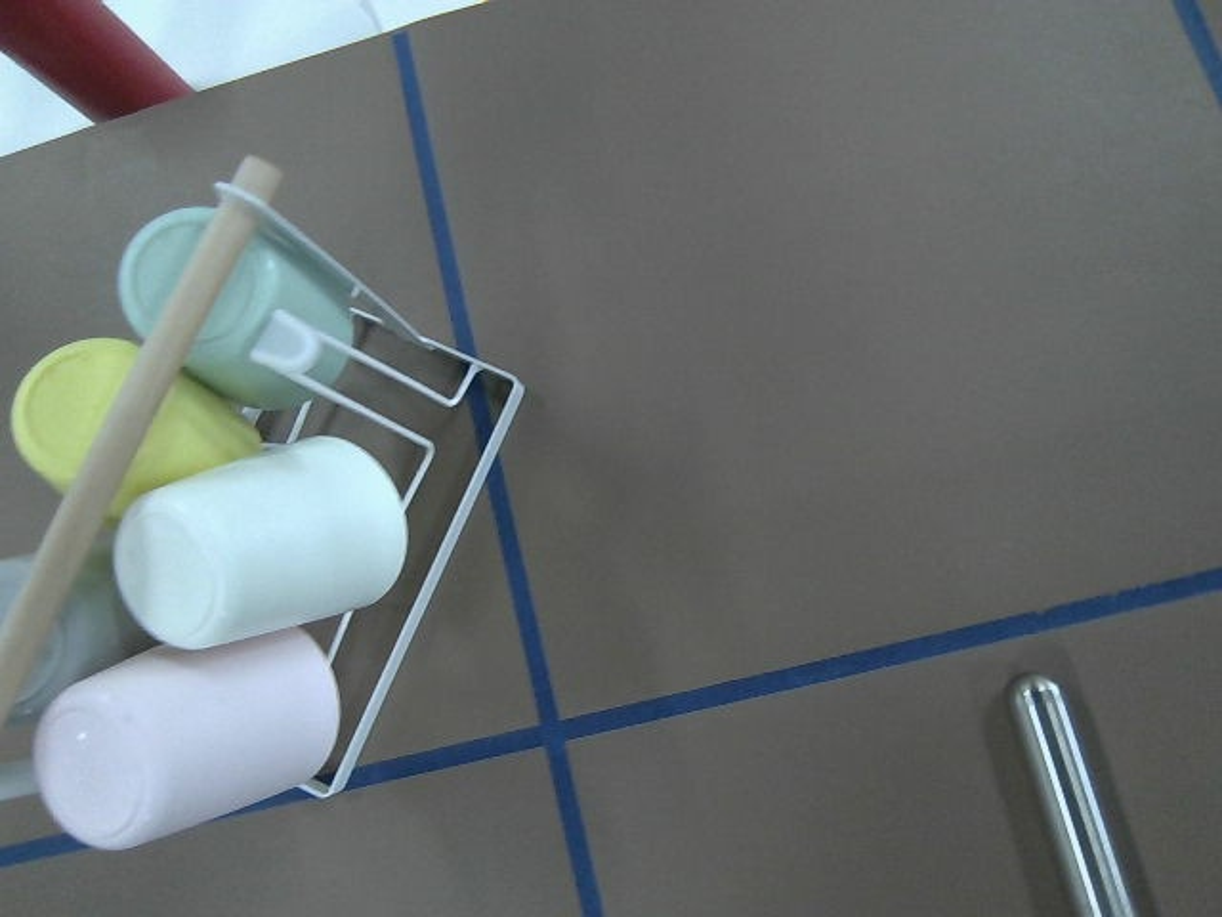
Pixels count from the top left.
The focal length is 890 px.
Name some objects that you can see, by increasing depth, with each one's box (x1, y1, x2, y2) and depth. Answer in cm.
white cup: [34, 629, 340, 850], 28.7 cm
yellow green cup: [11, 338, 262, 518], 31.1 cm
white wire rack: [216, 183, 525, 797], 31.2 cm
white cup: [115, 437, 407, 650], 31.9 cm
light green mug: [118, 206, 353, 409], 32.2 cm
silver metal handle: [1010, 674, 1136, 917], 37.9 cm
red cylindrical object: [0, 0, 193, 120], 52.9 cm

